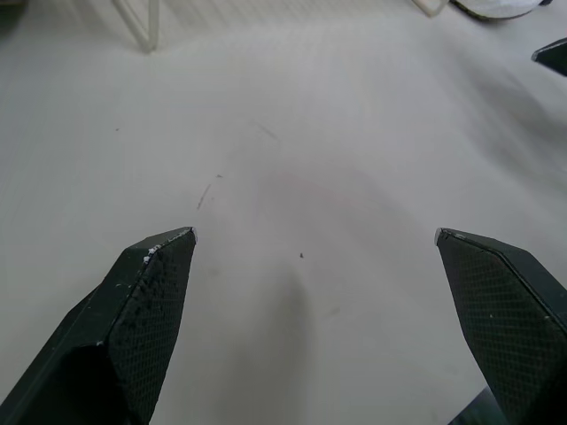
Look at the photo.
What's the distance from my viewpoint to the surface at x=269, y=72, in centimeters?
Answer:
18.2 cm
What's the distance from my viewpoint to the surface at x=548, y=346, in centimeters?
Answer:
5.9 cm
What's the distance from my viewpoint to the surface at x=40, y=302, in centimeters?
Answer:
9.6 cm
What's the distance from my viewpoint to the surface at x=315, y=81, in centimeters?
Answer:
19.3 cm
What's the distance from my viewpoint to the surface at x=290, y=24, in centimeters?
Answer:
21.1 cm
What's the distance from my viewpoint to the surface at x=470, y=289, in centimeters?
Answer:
8.3 cm
